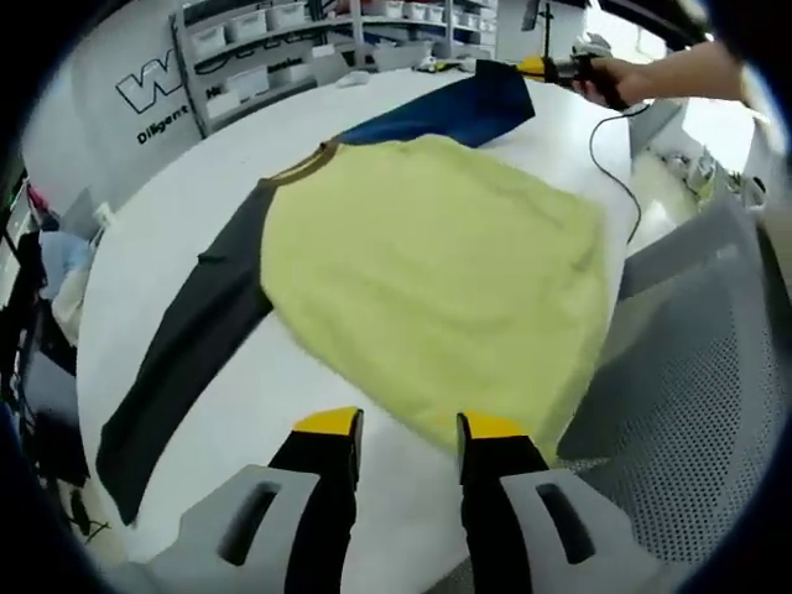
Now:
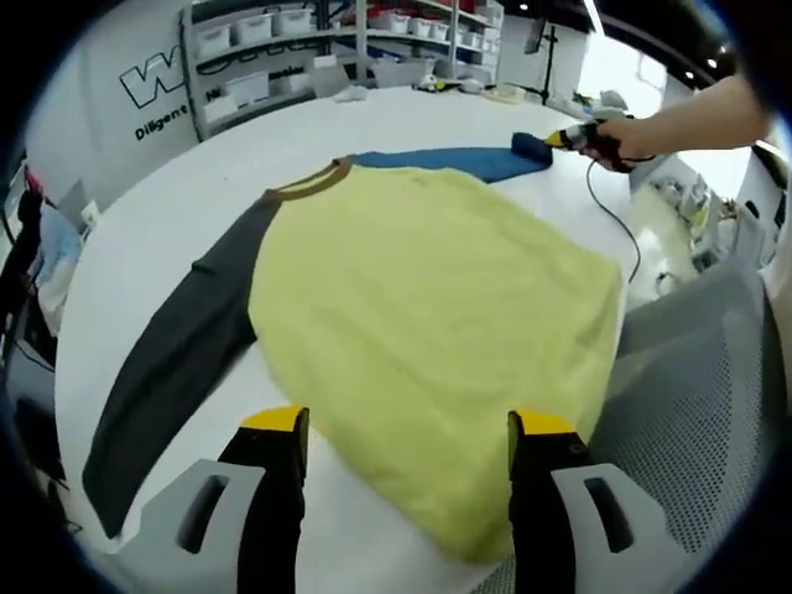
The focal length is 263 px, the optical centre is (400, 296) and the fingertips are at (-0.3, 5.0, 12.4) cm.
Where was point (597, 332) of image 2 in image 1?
[589, 259]
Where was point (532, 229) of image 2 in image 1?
[514, 178]
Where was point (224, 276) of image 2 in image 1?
[232, 260]
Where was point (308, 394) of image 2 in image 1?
[331, 347]
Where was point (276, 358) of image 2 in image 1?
[296, 321]
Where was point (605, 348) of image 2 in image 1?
[598, 270]
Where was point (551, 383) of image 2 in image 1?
[552, 305]
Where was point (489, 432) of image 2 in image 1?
[503, 353]
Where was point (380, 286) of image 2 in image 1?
[386, 243]
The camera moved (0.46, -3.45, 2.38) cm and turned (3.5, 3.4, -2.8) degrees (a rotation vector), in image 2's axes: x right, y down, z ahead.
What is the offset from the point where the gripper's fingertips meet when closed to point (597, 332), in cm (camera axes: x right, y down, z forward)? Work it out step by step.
Same point in image 1: (589, 259)
Lens distortion: too large to triangulate
Estimated depth ≈ 18.9 cm
Right of the camera ≈ 17.9 cm
Down from the camera ≈ 3.2 cm
Offset = (right, down, depth) − fingertips = (17.9, 3.2, 18.9) − (-0.3, 5.0, 12.4) = (18.2, -1.8, 6.5) cm
Would the fingertips close on that exact spot? no
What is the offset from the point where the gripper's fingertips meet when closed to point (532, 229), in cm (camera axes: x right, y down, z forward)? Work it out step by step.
Same point in image 1: (514, 178)
Lens distortion: too large to triangulate
Estimated depth ≈ 27.4 cm
Right of the camera ≈ 15.5 cm
Down from the camera ≈ -7.9 cm
Offset = (right, down, depth) − fingertips = (15.5, -7.9, 27.4) − (-0.3, 5.0, 12.4) = (15.8, -12.9, 15.0) cm
Would the fingertips close on that exact spot? no
